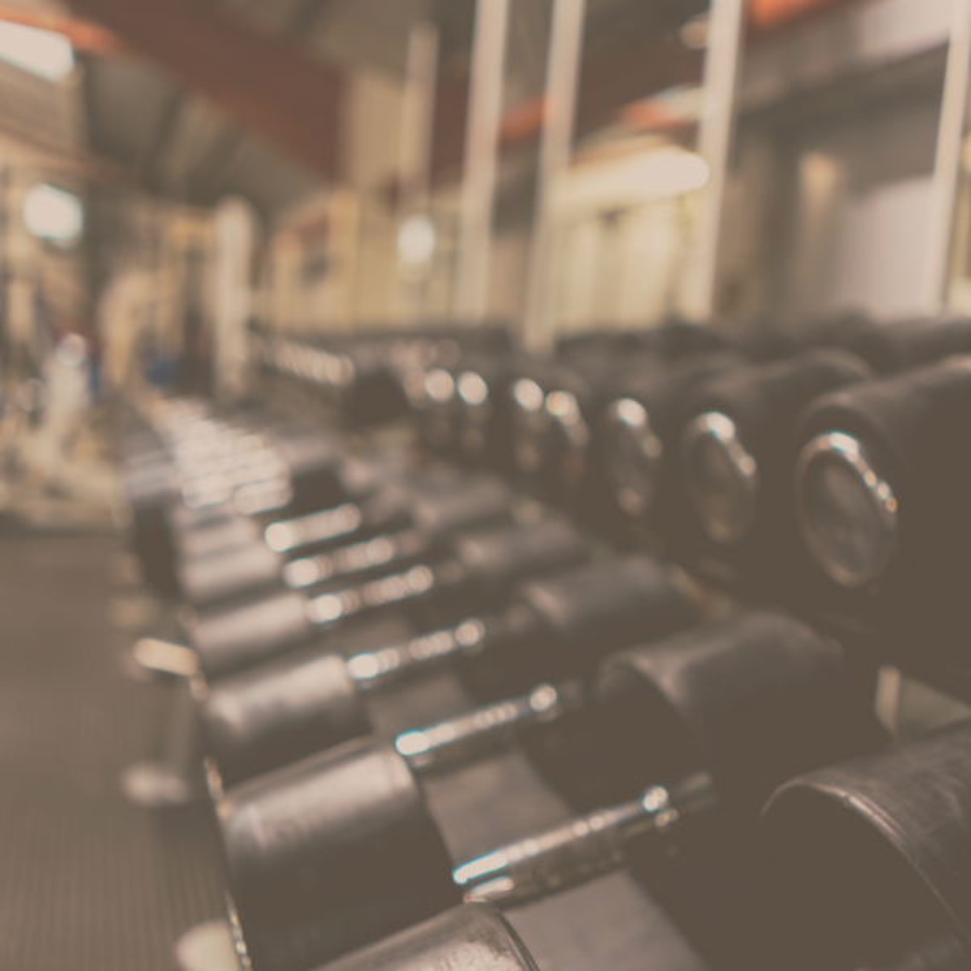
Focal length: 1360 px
How far off is the black dumbbell head at (743, 703) from whoever took this picture? Roughly is fine.
Approx. 0.65m.
Estimate the chrome dumbbell handle at (578, 848)'s real width, not how big it looks in the image. Roughly is fine.
Approx. 0.03m.
How far apart are the chrome dumbbell handle at (578, 848) and the dumbbell at (654, 740) in real space, point to point? Roughly is fine.
Approx. 0.07m.
